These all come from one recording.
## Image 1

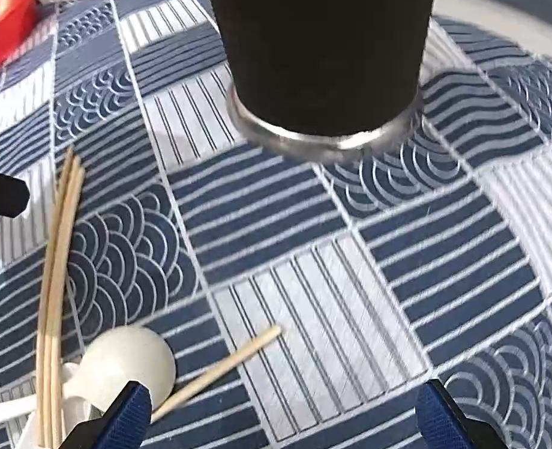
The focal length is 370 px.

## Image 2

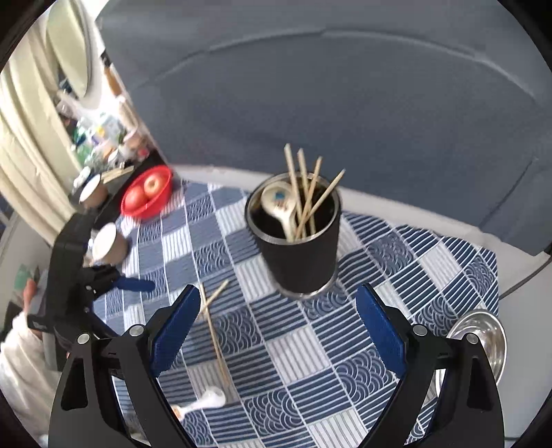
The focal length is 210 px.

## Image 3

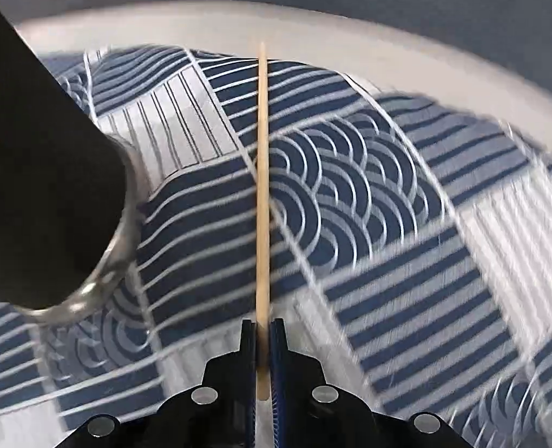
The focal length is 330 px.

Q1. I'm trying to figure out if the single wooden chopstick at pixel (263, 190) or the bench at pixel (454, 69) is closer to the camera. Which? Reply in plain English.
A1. The single wooden chopstick at pixel (263, 190) and the bench at pixel (454, 69) differ in depth, and the closer of them is the single wooden chopstick.

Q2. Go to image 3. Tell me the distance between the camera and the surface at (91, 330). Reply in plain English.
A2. From the lens, the surface at (91, 330) is about 13.1cm away.

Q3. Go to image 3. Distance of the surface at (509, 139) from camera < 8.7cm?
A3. No.

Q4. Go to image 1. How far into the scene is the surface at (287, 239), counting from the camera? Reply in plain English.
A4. The scene depth at the surface at (287, 239) is 17.5cm.

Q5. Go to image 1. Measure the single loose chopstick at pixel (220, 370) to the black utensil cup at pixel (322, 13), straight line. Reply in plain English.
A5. As the crow flies, the single loose chopstick at pixel (220, 370) to the black utensil cup at pixel (322, 13) is 15.0cm.

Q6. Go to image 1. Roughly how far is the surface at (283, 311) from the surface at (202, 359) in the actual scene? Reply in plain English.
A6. The segment joining the surface at (283, 311) and the surface at (202, 359) has a length of 4.2cm.

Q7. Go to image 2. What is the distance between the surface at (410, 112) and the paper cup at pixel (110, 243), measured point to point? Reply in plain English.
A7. The surface at (410, 112) and the paper cup at pixel (110, 243) sit about 64.5cm from each other.

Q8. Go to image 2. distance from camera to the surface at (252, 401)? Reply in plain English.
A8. The surface at (252, 401) is at a depth of 24.0cm.

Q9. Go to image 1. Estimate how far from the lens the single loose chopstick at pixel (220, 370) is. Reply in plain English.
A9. The depth of the single loose chopstick at pixel (220, 370) is 14.8cm.

